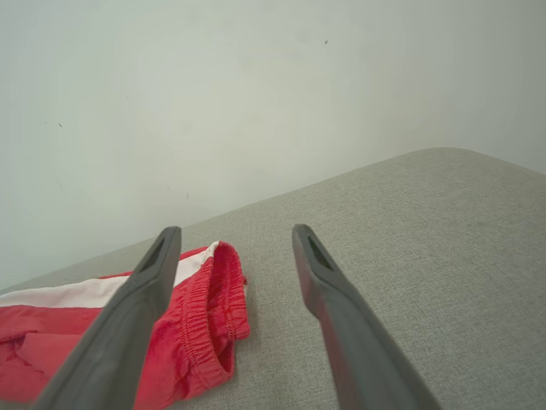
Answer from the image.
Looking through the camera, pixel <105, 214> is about 25.3 in away.
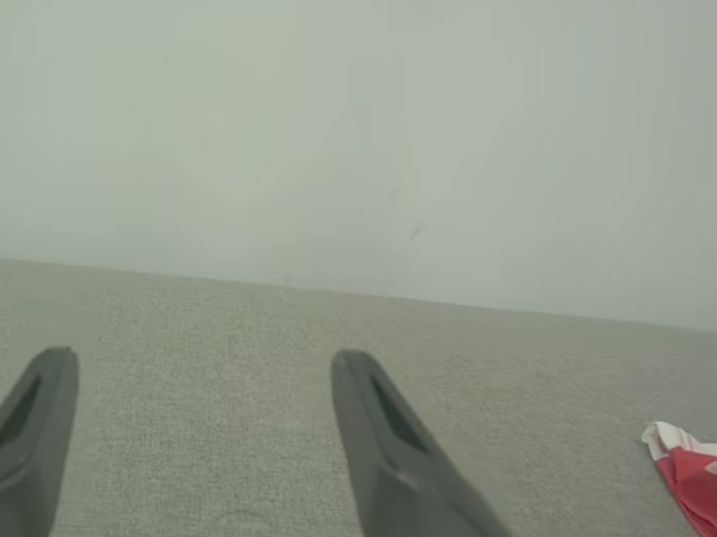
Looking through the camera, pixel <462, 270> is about 28.3 in away.
